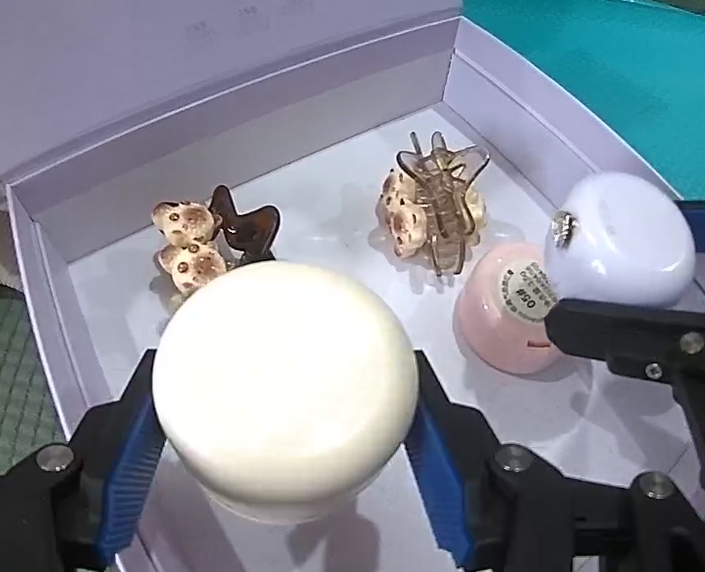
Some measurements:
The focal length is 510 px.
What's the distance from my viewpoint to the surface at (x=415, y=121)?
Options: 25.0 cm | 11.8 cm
25.0 cm
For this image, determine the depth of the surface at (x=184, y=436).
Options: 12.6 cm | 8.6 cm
8.6 cm
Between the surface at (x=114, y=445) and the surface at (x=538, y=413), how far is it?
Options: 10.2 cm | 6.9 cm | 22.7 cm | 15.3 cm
15.3 cm
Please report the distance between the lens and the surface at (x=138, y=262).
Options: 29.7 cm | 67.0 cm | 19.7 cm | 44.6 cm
19.7 cm
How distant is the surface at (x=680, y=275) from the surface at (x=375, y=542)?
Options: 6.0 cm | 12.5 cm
12.5 cm
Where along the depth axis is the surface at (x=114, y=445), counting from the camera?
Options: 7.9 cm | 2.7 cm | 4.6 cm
7.9 cm
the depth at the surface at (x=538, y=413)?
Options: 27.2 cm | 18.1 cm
18.1 cm
